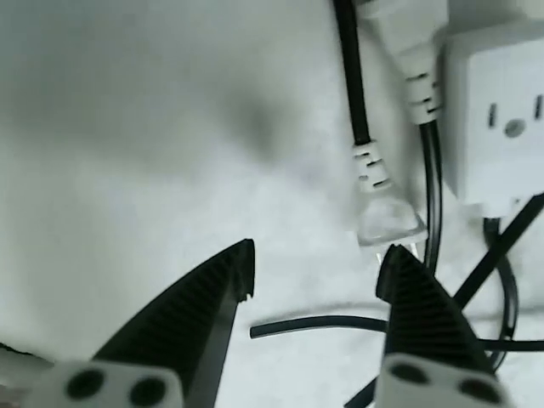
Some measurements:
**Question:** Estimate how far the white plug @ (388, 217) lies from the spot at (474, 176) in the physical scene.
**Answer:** 3 centimeters

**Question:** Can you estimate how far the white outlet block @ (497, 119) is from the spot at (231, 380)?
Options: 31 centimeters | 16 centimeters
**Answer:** 16 centimeters

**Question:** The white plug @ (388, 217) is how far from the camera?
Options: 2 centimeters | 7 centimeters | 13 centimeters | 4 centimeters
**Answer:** 13 centimeters

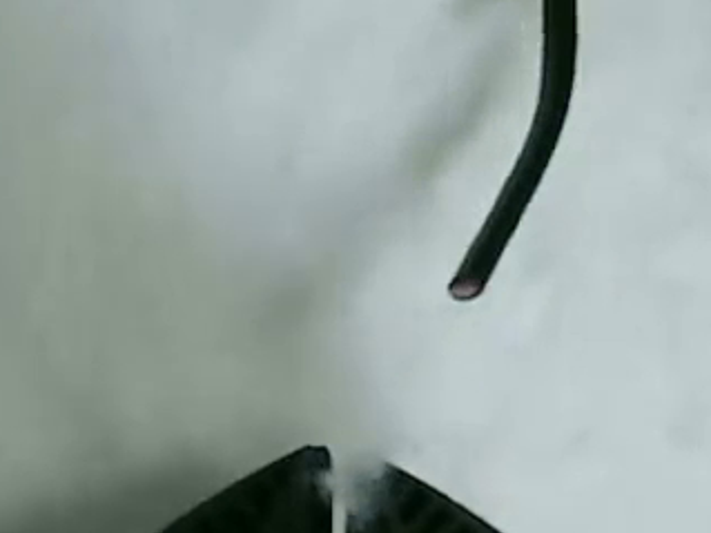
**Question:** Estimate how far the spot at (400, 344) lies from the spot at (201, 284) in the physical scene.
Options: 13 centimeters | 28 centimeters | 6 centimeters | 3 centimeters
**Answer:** 3 centimeters

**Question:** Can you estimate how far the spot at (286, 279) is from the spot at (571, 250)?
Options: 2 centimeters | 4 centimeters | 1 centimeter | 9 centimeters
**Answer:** 4 centimeters

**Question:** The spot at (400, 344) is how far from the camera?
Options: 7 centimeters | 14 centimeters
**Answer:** 14 centimeters

